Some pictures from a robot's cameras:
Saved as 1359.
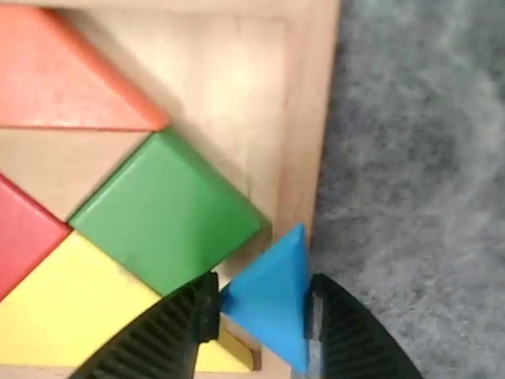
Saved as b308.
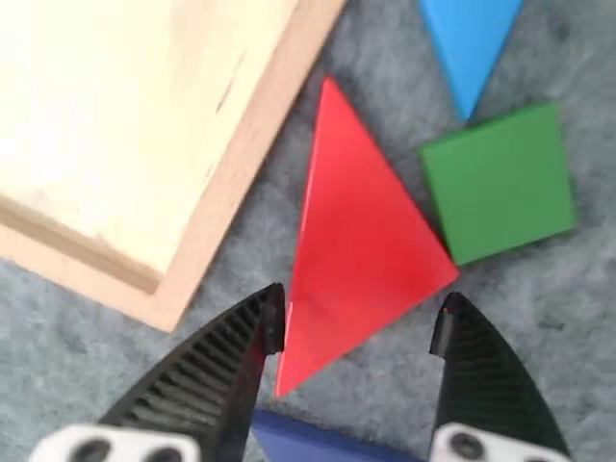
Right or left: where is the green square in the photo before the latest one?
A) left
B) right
A)
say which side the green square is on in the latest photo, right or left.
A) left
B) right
B)
